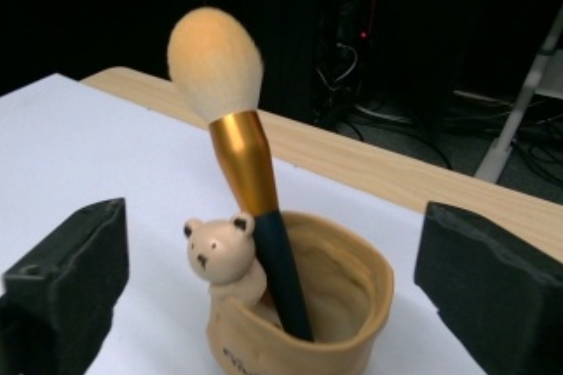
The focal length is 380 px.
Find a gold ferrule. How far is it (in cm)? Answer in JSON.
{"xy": [236, 129], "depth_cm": 16.3}
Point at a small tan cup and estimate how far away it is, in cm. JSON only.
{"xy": [288, 368], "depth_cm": 15.0}
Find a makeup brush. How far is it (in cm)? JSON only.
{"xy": [215, 67], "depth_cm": 15.7}
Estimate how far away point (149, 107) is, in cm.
49.0
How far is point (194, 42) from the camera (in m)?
0.157
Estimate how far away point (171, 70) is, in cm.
16.6
